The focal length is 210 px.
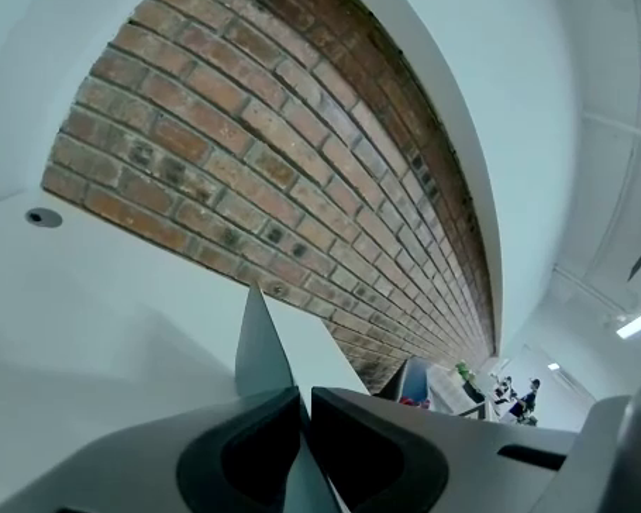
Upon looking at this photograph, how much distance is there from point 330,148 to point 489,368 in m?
4.703

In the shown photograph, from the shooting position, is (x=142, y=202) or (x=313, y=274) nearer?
(x=142, y=202)

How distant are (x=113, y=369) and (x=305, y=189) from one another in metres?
0.473

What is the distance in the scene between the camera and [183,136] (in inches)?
13.20

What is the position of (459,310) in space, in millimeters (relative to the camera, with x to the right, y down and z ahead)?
(939, 335, 1272)

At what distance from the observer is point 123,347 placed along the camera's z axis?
161mm

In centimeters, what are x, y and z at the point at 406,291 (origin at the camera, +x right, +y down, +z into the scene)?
(36.0, 13.7, 85.6)

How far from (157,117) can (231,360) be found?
445mm

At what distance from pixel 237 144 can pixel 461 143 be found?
592mm

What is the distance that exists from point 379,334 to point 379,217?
0.554 meters

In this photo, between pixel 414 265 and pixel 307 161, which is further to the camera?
pixel 414 265

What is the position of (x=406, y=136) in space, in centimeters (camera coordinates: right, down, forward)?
(23.9, -33.9, 55.2)

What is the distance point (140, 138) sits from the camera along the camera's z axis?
0.975 ft

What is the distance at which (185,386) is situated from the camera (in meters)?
0.177

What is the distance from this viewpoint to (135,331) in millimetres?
189

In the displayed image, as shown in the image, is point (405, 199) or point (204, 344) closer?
point (204, 344)

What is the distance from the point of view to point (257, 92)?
1.193ft

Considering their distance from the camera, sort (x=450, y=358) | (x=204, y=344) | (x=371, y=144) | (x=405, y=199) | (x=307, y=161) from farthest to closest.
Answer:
1. (x=450, y=358)
2. (x=405, y=199)
3. (x=371, y=144)
4. (x=307, y=161)
5. (x=204, y=344)

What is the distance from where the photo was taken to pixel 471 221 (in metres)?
0.875

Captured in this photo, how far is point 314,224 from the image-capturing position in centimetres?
54.1

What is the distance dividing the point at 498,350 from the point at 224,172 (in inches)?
181.71

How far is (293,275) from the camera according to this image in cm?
57.3

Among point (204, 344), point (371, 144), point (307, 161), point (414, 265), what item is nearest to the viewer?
point (204, 344)
